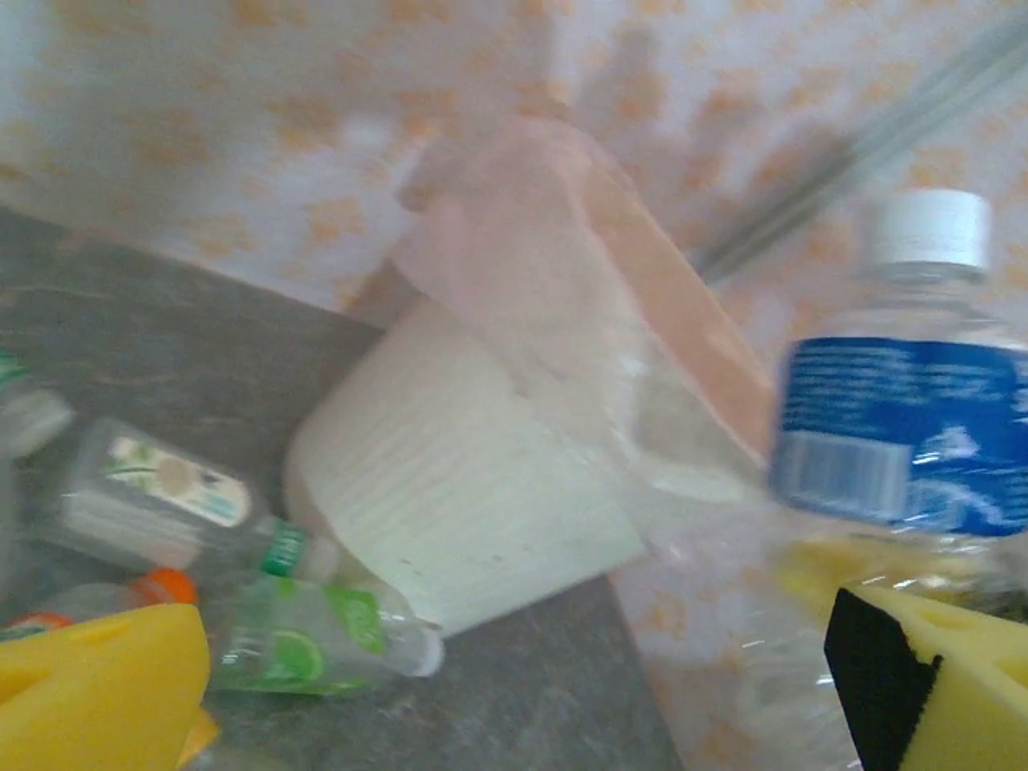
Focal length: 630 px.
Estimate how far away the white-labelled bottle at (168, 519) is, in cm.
34.3
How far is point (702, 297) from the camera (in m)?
0.53
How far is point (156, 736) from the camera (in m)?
0.09
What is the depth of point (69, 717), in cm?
7.1
